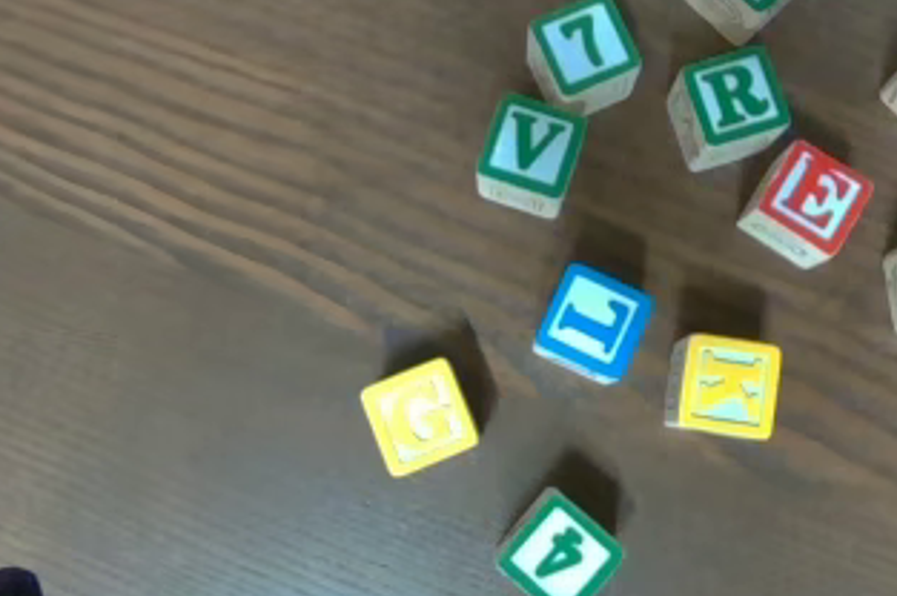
**Across, is the yellow cube at 416,411 bigger than 0.07 meters?
1) Yes
2) No**
2

**open gripper how much for the blue cube at 588,336?
1) 0.100 meters
2) 0.031 meters
3) 0.056 meters**
2

